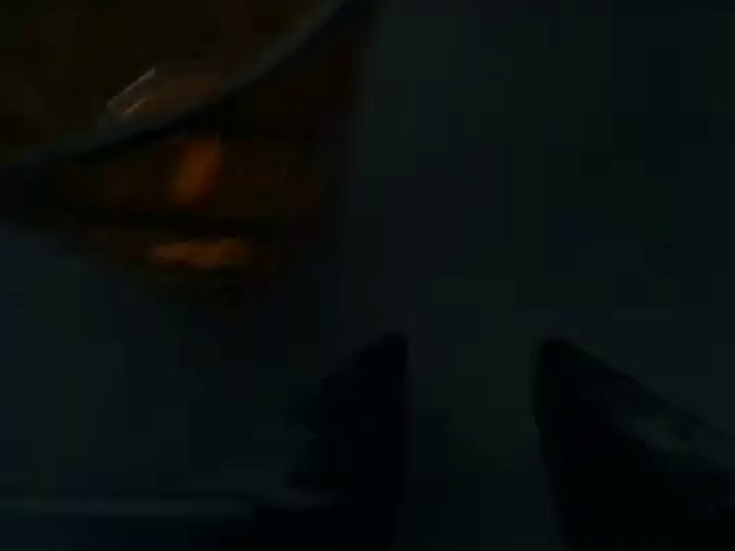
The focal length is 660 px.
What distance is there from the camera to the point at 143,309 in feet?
0.55

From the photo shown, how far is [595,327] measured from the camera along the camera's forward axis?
0.556 feet

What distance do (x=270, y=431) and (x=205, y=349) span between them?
0.03 meters

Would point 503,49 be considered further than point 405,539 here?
Yes

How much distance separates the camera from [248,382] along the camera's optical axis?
0.537ft

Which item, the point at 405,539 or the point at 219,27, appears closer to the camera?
the point at 405,539

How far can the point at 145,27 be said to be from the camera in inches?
7.14

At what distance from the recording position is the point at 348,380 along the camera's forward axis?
8.6cm

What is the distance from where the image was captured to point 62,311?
16.7 centimetres

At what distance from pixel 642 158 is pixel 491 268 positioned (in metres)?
0.06

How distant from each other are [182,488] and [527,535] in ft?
0.27

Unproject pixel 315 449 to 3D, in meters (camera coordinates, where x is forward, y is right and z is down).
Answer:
(0.068, -0.005, 0.018)

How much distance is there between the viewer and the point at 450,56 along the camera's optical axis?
0.18 m

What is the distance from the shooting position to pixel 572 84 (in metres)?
0.18

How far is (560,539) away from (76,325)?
12.8 centimetres

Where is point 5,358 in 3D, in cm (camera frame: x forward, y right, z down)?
(16.4, -8.5, 2.0)

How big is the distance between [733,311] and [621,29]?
8.8cm

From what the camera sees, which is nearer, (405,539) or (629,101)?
(405,539)

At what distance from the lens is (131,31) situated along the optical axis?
0.594ft

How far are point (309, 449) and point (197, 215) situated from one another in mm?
112

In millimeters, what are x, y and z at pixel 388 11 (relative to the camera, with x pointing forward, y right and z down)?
(188, 6, -76)
